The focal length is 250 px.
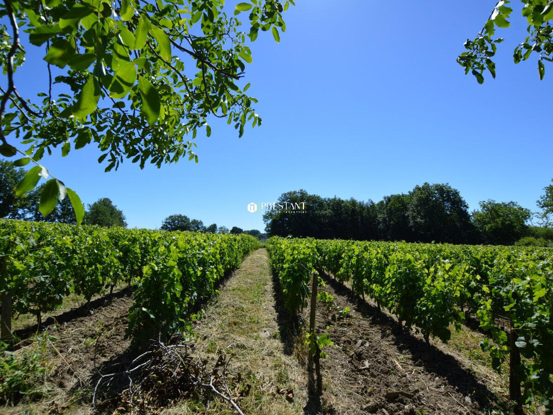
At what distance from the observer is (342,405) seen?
333 cm

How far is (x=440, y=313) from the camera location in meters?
4.45

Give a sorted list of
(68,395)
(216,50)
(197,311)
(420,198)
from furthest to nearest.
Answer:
(420,198) > (197,311) > (68,395) > (216,50)

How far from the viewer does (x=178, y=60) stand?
210cm

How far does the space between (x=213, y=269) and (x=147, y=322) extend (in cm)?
245

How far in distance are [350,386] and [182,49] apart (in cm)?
468

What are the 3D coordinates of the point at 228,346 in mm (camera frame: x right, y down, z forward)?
(-888, 2572, 4527)

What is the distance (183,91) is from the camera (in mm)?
2184

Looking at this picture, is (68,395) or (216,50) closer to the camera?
(216,50)

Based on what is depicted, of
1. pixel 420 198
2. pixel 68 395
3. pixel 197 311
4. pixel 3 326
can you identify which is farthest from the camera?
pixel 420 198

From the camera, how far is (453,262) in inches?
303

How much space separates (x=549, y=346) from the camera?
2.63 m

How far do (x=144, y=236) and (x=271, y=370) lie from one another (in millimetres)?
8156

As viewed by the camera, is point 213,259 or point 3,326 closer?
point 3,326

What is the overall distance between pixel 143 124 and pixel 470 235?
193ft

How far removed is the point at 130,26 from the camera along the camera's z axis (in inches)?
62.4

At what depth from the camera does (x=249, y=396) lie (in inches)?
126

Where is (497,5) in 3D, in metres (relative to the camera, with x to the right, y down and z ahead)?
(1.20, -1.09, 1.33)

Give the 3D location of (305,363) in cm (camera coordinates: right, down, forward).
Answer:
(50, 271, 428)

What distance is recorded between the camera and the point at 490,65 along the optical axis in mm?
2023

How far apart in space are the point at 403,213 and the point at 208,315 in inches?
2126

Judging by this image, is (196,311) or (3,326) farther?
(196,311)

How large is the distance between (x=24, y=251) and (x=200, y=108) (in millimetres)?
5067
